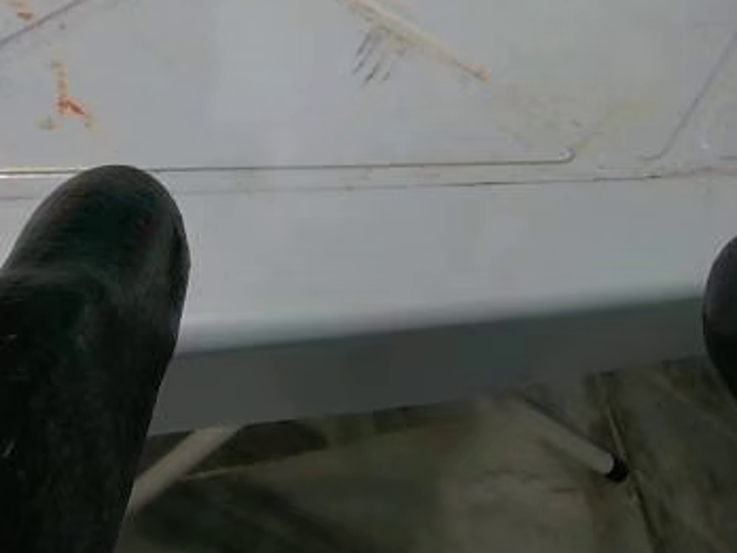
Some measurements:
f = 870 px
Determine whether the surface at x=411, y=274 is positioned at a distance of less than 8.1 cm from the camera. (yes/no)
no
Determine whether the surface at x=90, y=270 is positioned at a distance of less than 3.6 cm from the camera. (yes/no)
no
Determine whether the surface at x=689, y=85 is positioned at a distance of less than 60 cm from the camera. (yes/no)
yes
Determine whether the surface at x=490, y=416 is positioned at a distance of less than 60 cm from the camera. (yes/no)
no
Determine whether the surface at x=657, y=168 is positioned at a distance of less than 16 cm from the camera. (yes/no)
no
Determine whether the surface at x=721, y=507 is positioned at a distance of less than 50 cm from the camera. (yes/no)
no
